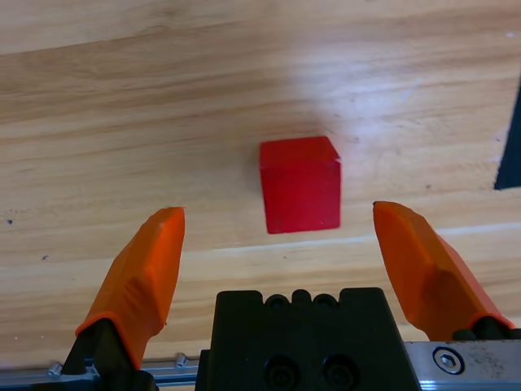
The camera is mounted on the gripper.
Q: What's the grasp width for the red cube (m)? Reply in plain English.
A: roughly 0.038m
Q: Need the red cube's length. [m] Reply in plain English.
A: Roughly 0.054m.
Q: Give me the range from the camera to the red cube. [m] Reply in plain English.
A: About 0.153m from the camera.
